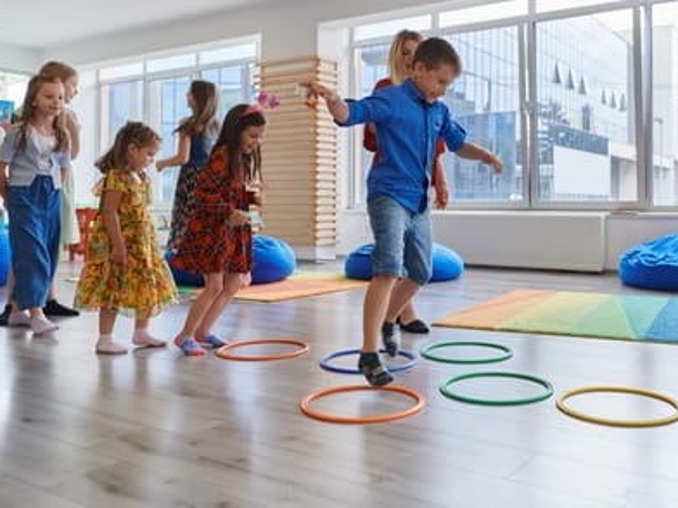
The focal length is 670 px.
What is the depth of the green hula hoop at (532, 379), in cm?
202.2
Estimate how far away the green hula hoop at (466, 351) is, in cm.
252.7
